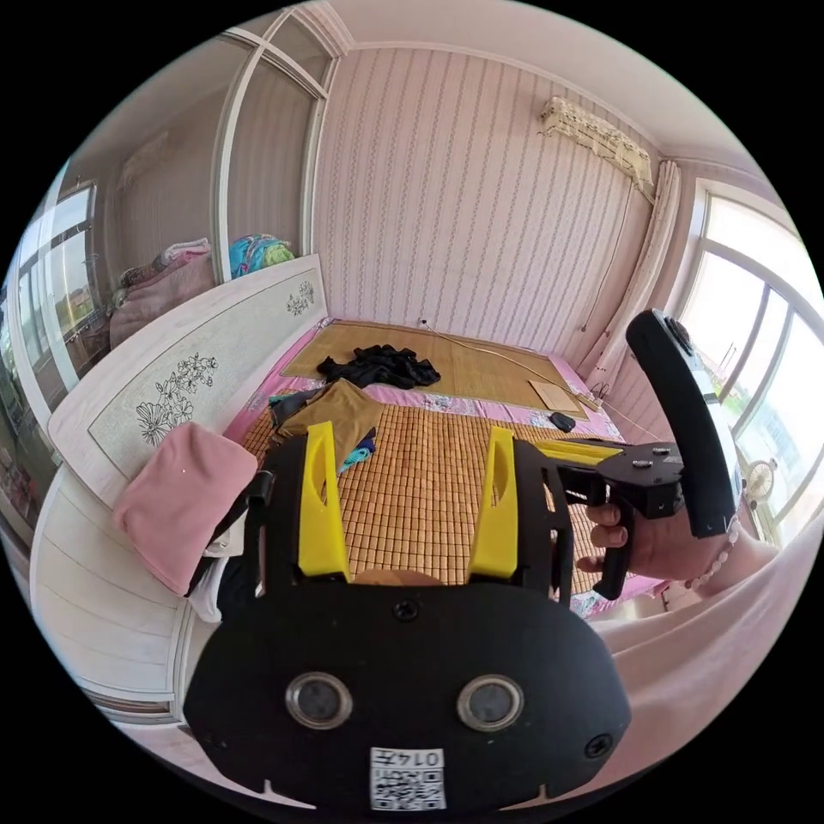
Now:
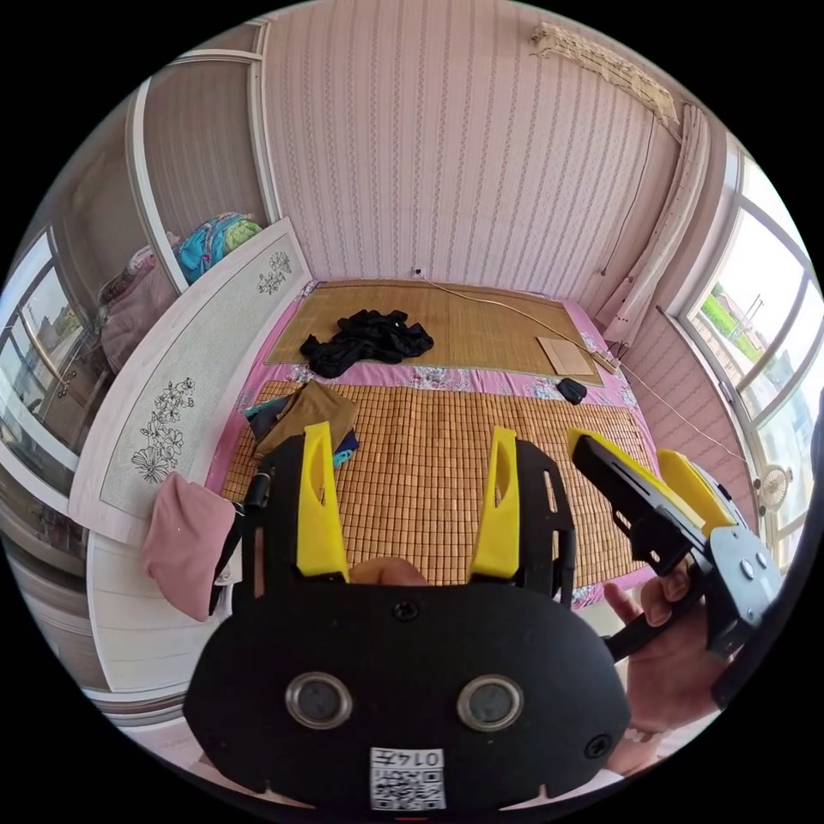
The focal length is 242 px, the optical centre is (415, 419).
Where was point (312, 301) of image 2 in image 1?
[328, 333]
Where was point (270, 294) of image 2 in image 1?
[295, 316]
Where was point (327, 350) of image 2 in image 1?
[346, 369]
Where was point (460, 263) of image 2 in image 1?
[461, 318]
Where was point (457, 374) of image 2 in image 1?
[462, 402]
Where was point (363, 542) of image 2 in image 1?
[378, 540]
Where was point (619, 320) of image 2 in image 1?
[598, 370]
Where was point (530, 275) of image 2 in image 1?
[521, 331]
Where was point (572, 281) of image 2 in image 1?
[557, 337]
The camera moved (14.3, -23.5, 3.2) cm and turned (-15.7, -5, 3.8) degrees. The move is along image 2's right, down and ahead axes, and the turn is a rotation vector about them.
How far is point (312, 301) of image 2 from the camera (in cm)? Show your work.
Same point in image 1: (328, 333)
Lens distortion: too large to triangulate
Depth: about 148.4 cm
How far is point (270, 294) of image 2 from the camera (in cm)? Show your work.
Same point in image 1: (295, 316)
Lens distortion: too large to triangulate
Depth: about 120.2 cm
